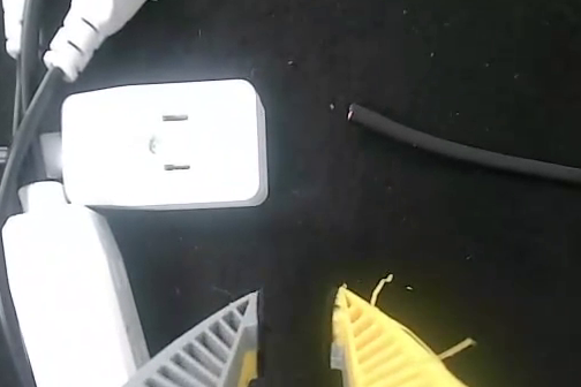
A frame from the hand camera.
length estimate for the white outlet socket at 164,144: 5.0 cm
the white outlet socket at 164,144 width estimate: 3.0 cm
